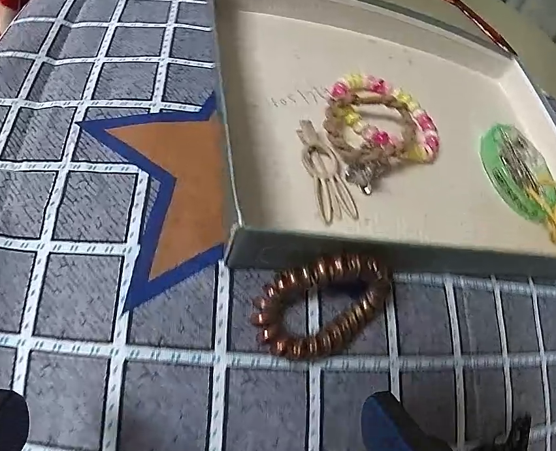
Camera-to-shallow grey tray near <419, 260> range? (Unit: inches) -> 6.9
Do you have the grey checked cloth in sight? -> yes
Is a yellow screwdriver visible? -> no
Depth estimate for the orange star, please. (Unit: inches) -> 7.0
